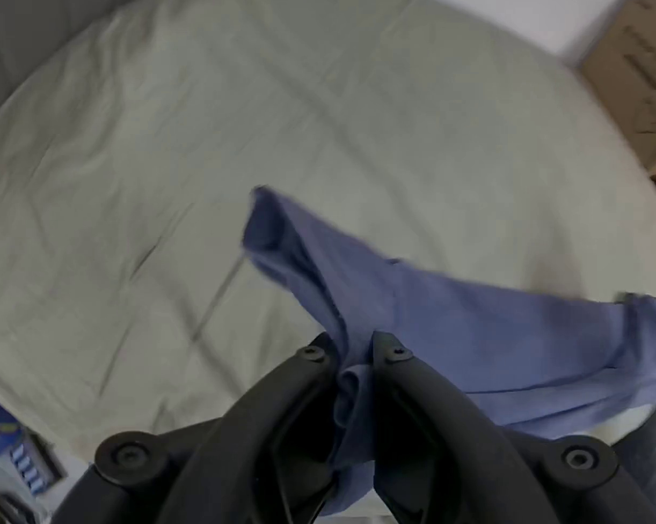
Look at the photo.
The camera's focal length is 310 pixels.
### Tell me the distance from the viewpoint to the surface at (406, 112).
375 millimeters

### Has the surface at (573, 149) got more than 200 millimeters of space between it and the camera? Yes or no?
yes

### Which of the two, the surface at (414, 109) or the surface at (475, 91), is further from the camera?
the surface at (475, 91)

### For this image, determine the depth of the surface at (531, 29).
692 millimeters

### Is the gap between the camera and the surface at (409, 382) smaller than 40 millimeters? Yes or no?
no

